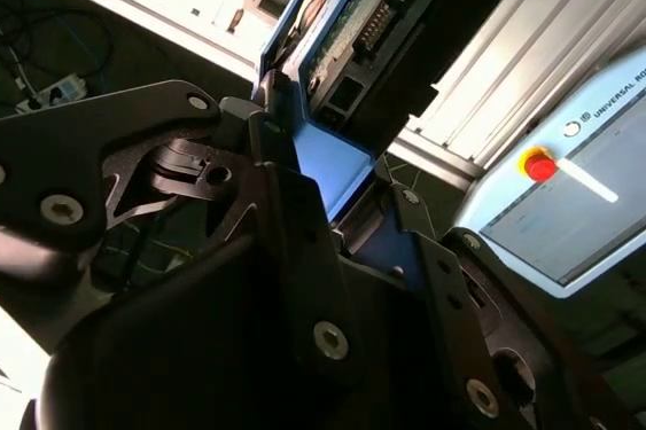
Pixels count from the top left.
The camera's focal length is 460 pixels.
(1) The red button: how wide, in cm? Number only.
Solution: 2.9
(2) What's the distance to the red button from the camera position, in cm? Number only.
Solution: 48.1
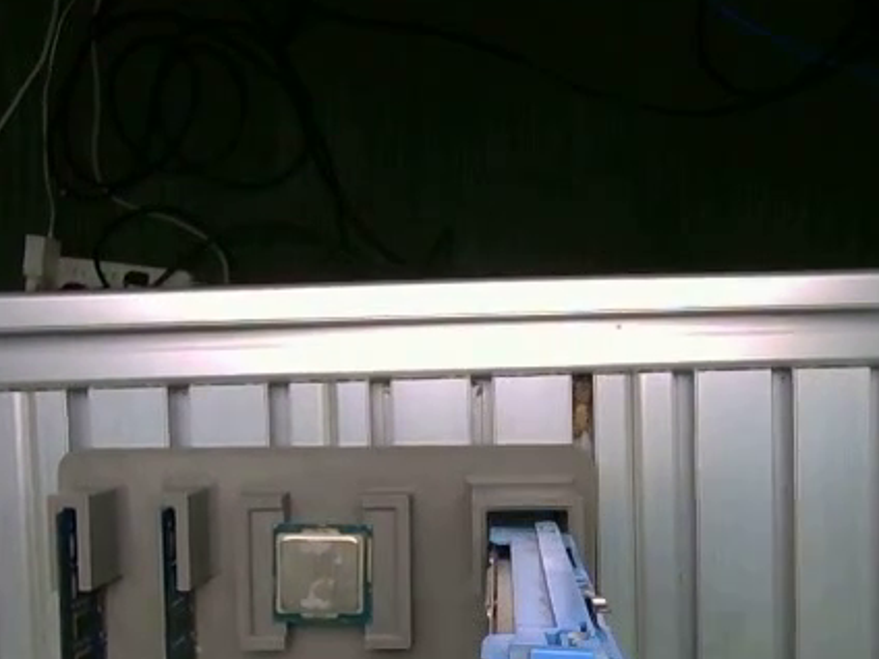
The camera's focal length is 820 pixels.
(3) The processor chip: how wide, in cm? Number only.
Solution: 3.4
(4) What's the distance to the processor chip from the camera position, in cm? Number only.
Solution: 30.5
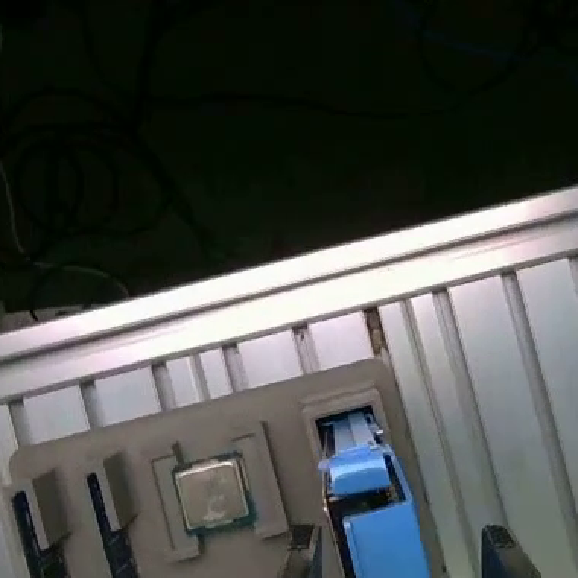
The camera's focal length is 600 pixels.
(5) What's the distance to the processor chip from the camera position, in cm? Number only.
Solution: 30.6
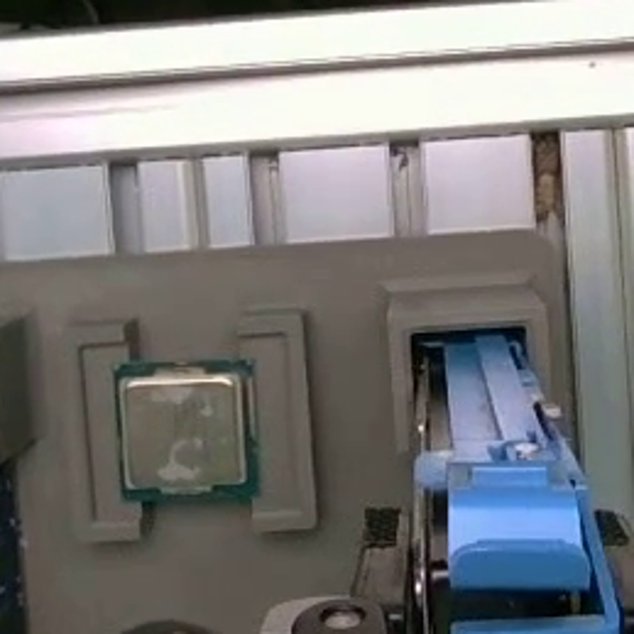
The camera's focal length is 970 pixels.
(6) What's the distance to the processor chip from the camera position, in cm? Number only.
Solution: 25.4
